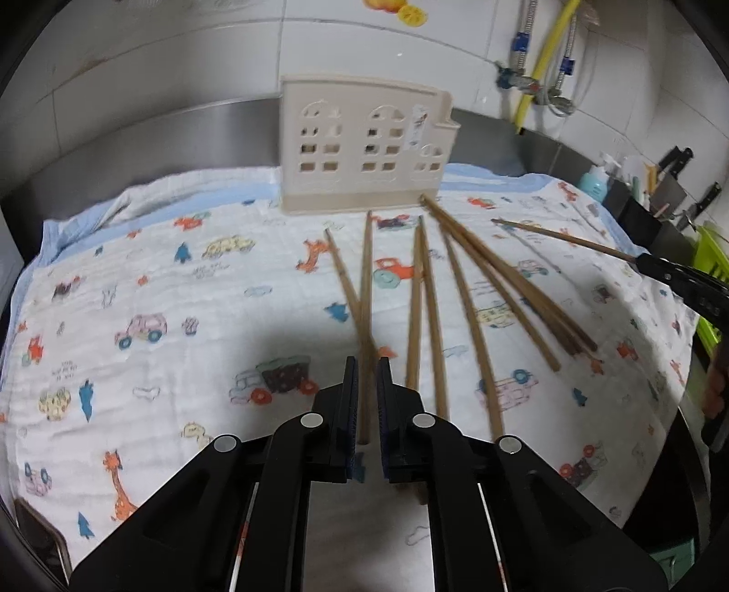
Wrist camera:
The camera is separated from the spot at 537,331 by 20.9 cm.
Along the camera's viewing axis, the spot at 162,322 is 16.7 cm out.
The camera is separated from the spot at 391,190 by 29.4 cm.
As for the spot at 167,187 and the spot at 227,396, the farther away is the spot at 167,187.
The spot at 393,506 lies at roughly 11.5 cm from the camera.
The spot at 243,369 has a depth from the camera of 15.8 cm.
